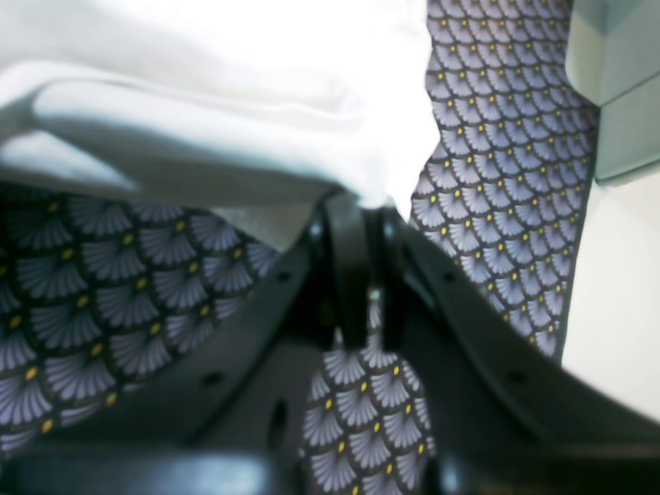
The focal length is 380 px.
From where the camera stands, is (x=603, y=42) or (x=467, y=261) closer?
(x=467, y=261)

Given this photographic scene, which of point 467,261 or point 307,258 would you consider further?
point 467,261

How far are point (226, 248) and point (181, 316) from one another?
0.159 feet

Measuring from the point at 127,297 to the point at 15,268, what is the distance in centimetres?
5.4

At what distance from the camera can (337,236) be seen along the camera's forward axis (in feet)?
0.315

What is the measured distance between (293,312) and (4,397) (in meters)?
0.203

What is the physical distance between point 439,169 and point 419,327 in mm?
260

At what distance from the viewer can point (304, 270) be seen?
9.0 centimetres

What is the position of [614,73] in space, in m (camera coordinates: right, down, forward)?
(0.334, -0.205, 0.407)

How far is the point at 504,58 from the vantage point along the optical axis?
1.236 ft

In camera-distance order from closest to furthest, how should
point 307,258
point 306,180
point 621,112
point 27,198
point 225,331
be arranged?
point 225,331, point 307,258, point 306,180, point 27,198, point 621,112

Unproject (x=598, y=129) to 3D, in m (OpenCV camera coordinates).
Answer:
(0.310, -0.136, 0.403)

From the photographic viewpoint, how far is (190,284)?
0.782 ft

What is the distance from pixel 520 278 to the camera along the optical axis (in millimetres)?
320

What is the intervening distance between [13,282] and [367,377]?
210 millimetres

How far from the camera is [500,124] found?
357 millimetres

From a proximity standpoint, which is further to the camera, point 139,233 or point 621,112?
point 621,112

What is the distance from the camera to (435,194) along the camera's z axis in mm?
311

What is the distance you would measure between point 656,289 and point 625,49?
282mm

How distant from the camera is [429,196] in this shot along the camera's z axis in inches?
12.14

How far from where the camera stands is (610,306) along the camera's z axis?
35.8cm

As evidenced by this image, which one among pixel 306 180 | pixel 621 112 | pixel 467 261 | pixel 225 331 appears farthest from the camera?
pixel 621 112

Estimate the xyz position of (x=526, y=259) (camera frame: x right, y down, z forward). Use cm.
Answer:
(18.0, 1.1, 32.7)
